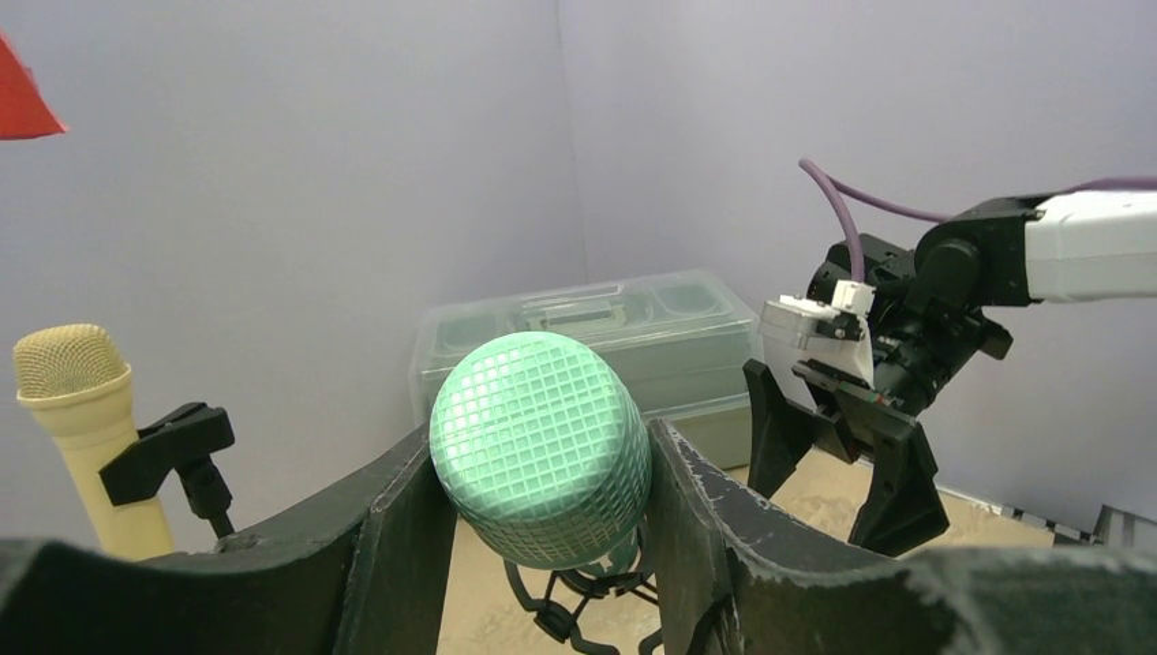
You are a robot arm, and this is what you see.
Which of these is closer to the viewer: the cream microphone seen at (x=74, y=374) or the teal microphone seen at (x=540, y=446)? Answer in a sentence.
Of the cream microphone seen at (x=74, y=374) and the teal microphone seen at (x=540, y=446), the lower depth value goes to the teal microphone.

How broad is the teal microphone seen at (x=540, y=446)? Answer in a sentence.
To grasp the teal microphone seen at (x=540, y=446), the gripper must open about 1.7 inches.

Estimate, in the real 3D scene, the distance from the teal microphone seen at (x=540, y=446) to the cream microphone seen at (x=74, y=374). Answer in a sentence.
The Euclidean distance from the teal microphone seen at (x=540, y=446) to the cream microphone seen at (x=74, y=374) measures 13.3 inches.

